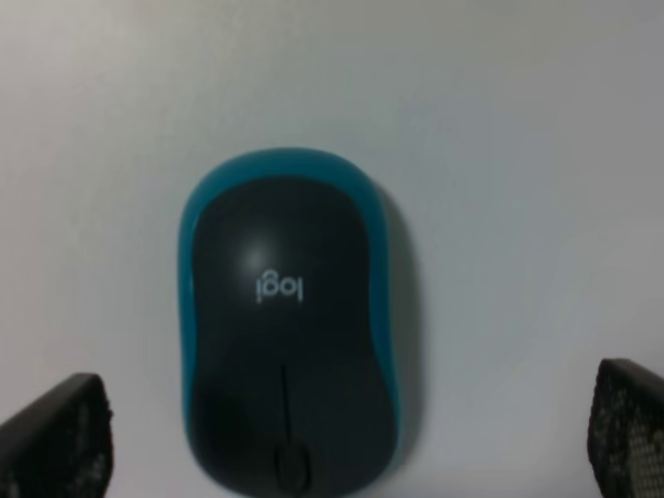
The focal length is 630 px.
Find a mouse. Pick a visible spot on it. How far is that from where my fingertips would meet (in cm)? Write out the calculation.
Where the fingertips would meet: pixel (347, 406), depth ~ 12.0 cm
Mouse: pixel (288, 321), depth ~ 14.1 cm
Forward = object depth - fingertip depth = 14.1 - 12.0 = 2.1 cm
Right of the fingertips ~ -1.3 cm
Down from the fingertips ~ -1.4 cm
Total distance = sqrt(forward**2 + right**2 + down**2) = sqrt(2.1**2 + (-1.3)**2 + (-1.4)**2) = 2.8 cm
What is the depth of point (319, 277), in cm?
14.2
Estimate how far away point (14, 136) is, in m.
0.177
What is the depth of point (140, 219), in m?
0.179
